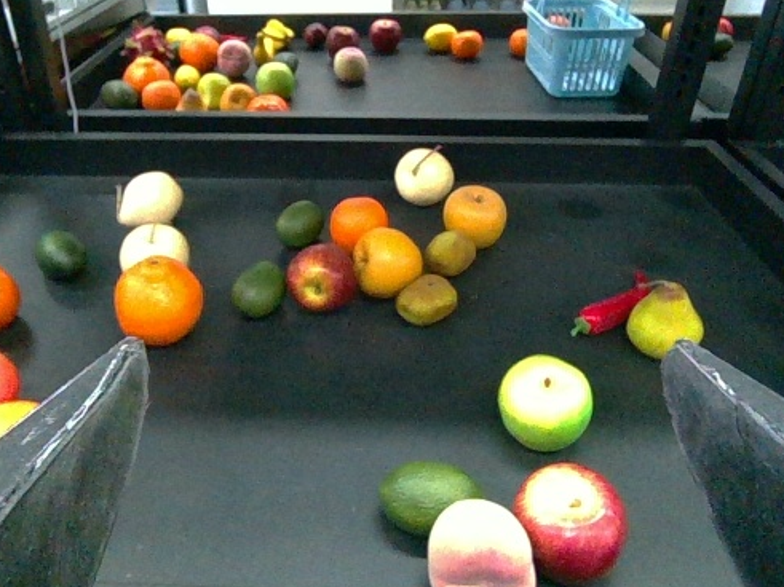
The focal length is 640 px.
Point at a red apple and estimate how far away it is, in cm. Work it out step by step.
Location: (569, 509)
Edges: (531, 538), (622, 502)
Span in the image = sqrt((622 - 531)^2 + (538 - 502)^2) = 98 px
Actual span ≈ 7.4 cm
Depth = focal length * actual span / span in the image = 640 * 7.4 / 98 = 48.3 cm
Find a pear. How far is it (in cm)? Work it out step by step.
Location: (665, 318)
Edges: (631, 338), (691, 305)
Span in the image = sqrt((691 - 631)^2 + (338 - 305)^2) = 68 px
Actual span ≈ 6.9 cm
Depth = focal length * actual span / span in the image = 640 * 6.9 / 68 = 64.9 cm
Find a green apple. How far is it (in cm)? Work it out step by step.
Location: (545, 396)
Edges: (545, 354), (545, 450)
Span in the image = 450 - 354 = 96 px
Actual span ≈ 8.5 cm
Depth = focal length * actual span / span in the image = 640 * 8.5 / 96 = 56.7 cm
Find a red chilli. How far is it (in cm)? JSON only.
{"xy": [601, 316], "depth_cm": 71.1}
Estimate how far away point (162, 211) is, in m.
0.89
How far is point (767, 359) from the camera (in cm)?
68.2
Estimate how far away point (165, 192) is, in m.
0.89
